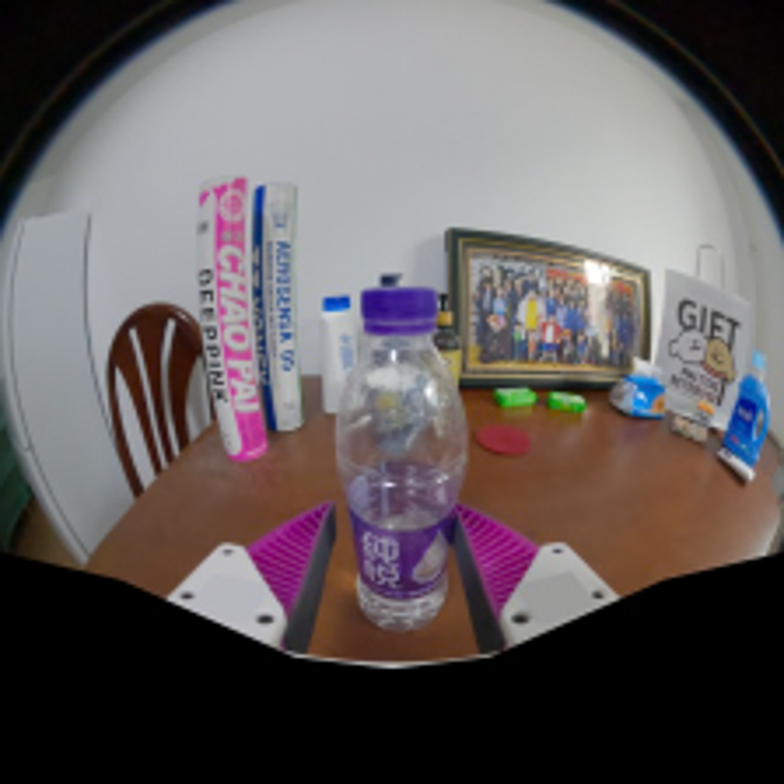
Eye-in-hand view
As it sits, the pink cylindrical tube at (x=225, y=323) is 14.4 in tall.
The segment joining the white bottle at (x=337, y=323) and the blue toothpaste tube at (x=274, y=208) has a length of 8.4 in.
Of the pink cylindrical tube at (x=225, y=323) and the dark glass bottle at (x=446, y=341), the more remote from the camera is the dark glass bottle.
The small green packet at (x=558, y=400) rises 0.9 in from the work surface.
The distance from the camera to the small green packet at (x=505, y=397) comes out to 22.1 in.
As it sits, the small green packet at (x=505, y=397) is 0.9 in tall.
